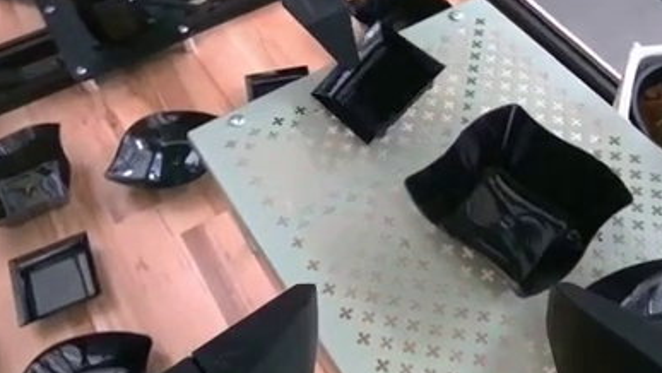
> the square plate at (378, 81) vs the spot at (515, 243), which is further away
the square plate at (378, 81)
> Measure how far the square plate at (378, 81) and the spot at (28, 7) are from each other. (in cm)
50.6 cm
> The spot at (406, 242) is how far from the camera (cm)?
29.5 cm
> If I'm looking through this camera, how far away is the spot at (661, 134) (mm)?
347 mm
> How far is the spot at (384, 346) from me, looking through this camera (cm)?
26.5 cm
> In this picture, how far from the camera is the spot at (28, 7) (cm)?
65.9 cm
